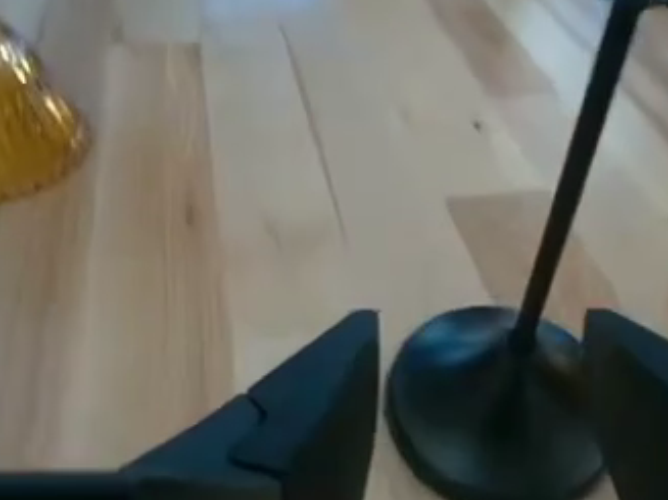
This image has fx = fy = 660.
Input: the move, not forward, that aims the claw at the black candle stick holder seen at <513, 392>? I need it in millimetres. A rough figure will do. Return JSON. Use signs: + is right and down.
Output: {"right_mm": 14, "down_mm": 49}
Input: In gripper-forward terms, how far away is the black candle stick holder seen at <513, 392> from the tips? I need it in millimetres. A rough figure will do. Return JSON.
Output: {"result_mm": 60}
